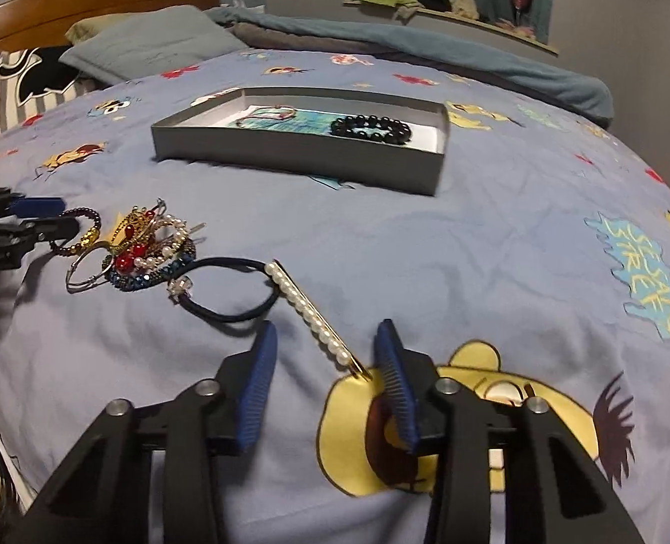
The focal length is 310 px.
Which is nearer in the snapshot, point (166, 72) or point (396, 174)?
point (396, 174)

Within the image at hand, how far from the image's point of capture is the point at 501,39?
1476 mm

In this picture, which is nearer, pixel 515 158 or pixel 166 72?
pixel 515 158

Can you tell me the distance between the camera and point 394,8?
156.7 cm

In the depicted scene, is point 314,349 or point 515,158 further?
point 515,158

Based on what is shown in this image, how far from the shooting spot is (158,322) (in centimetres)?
13.3

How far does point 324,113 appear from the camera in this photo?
0.376m

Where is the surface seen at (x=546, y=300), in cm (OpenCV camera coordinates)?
(10.9, 1.6, 13.2)

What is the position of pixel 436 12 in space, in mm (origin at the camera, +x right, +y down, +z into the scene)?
(750, -1815, 1511)

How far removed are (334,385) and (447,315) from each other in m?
0.058

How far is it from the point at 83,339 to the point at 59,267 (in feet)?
0.266

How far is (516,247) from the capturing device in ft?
0.577

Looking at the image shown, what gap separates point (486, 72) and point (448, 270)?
112.8 centimetres

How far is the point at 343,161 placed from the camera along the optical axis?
0.736ft

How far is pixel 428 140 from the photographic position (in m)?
0.310

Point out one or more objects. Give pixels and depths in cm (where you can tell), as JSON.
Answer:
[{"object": "black hair tie", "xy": [228, 287]}, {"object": "pearl hair clip", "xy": [311, 317], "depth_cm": 12.8}, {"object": "grey box", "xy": [288, 154], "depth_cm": 23.5}, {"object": "black bead bracelet", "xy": [371, 128]}, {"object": "wooden headboard", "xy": [78, 2]}]

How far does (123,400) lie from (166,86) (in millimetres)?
723

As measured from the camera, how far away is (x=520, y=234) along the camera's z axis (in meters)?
0.187
